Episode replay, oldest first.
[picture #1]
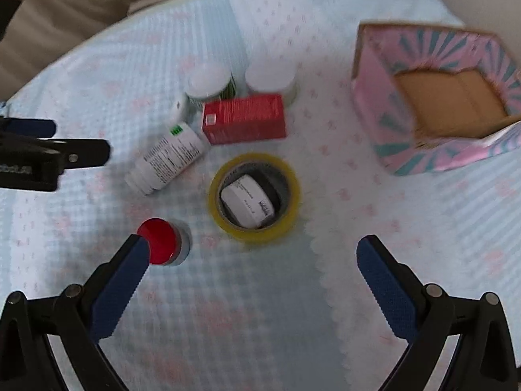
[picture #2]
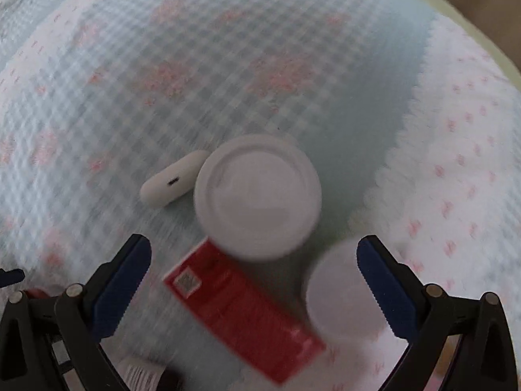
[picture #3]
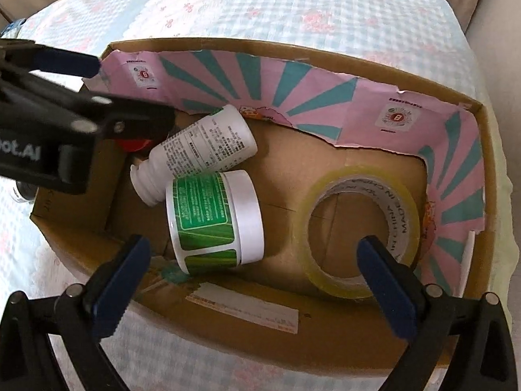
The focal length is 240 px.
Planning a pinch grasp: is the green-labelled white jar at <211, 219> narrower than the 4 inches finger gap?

yes

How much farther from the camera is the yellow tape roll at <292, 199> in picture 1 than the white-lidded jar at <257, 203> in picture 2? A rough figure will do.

4 inches

